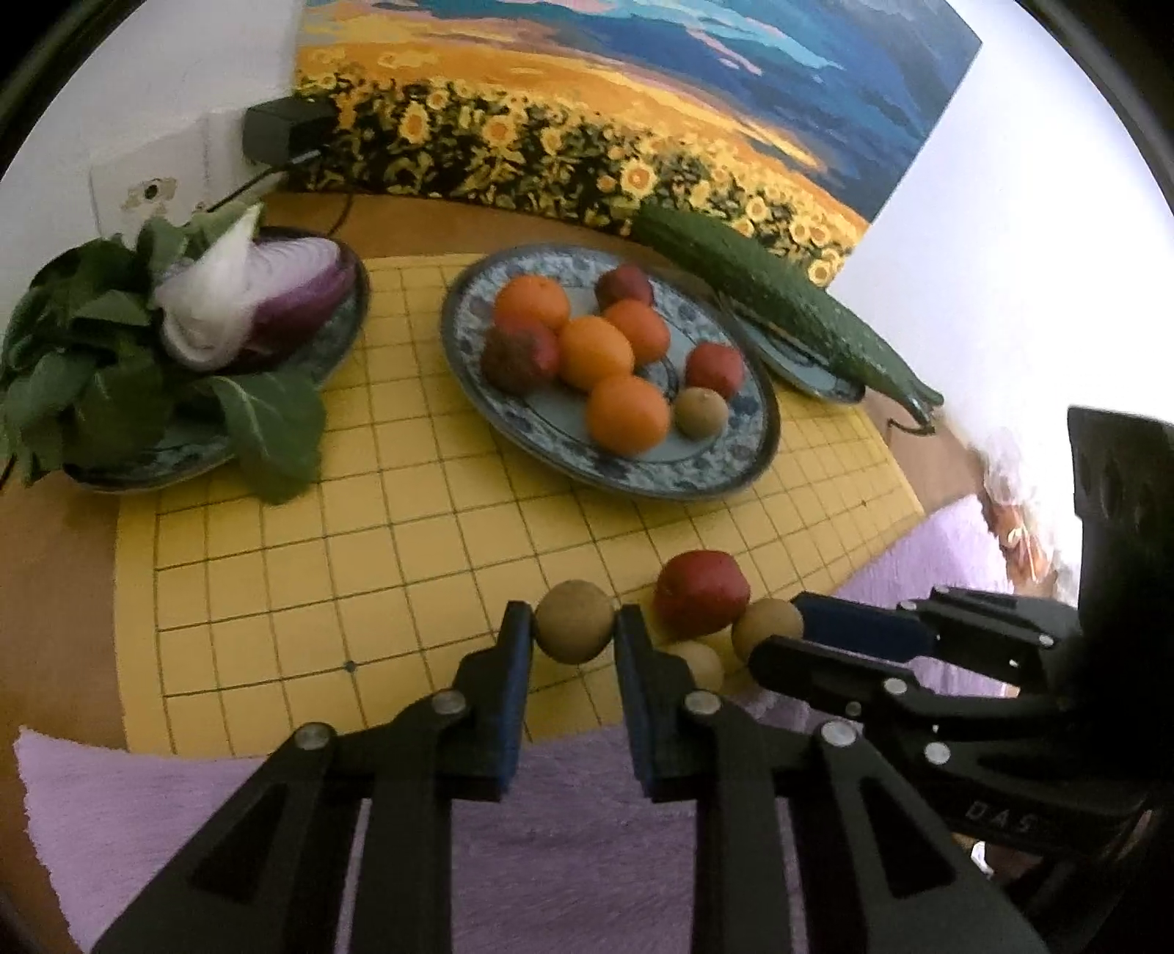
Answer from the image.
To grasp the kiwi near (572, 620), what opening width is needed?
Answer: Somewhere near 0.8 inches.
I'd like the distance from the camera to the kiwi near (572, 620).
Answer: Close to 4.3 inches.
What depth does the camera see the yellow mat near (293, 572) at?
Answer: The camera is 5.0 inches from the yellow mat near (293, 572).
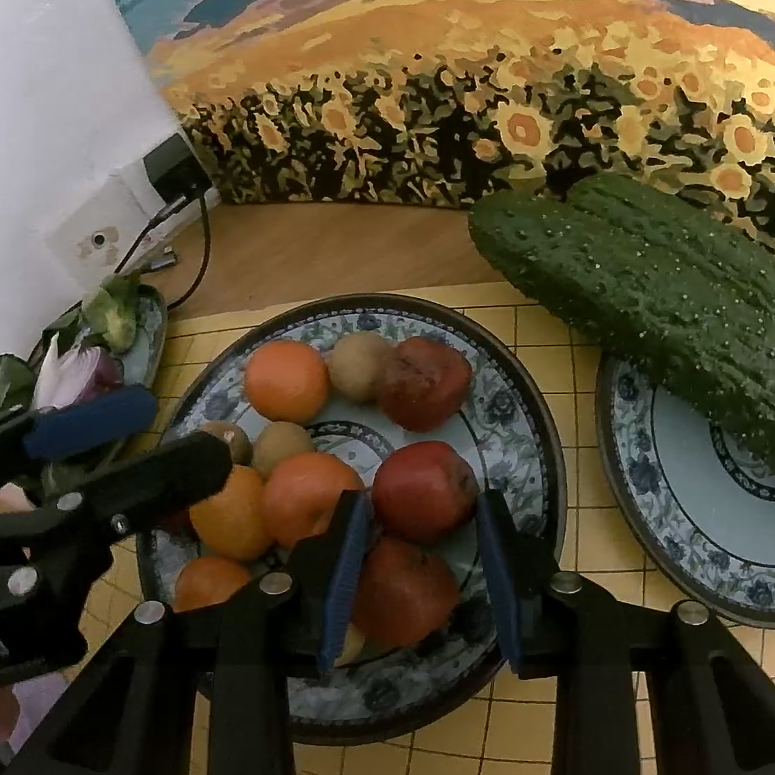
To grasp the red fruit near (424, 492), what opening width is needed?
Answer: Somewhere near 1.2 inches.
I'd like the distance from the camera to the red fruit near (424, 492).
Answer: Close to 4.4 inches.
